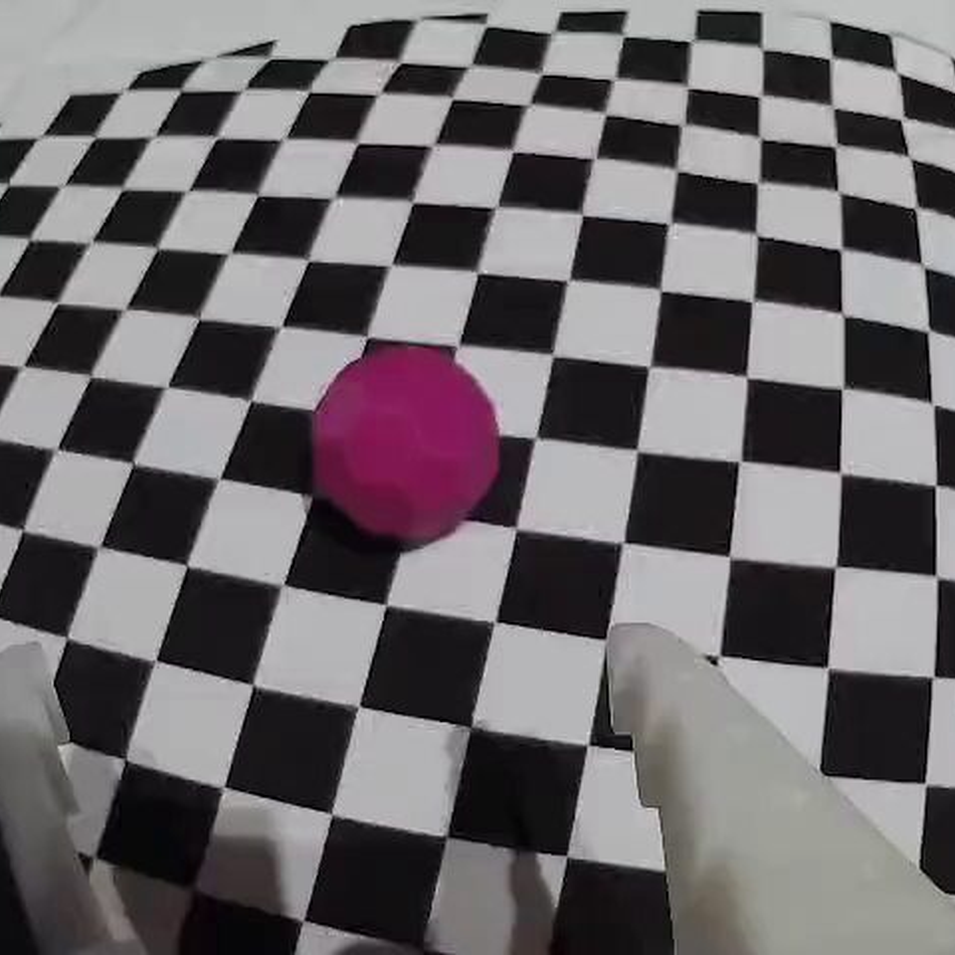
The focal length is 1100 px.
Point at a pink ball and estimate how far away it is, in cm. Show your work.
Position in the image: (406, 422)
Opposite edges: (332, 382), (476, 501)
Apparent size = sqrt((476 - 332)**2 + (501 - 382)**2) = 187 px
Real size ~ 3.3 cm
Depth = focal length * real size / apparent size = 1100 * 3.3 / 187 = 19.4 cm
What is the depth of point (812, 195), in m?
0.25
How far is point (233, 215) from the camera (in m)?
0.25
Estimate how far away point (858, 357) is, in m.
0.22
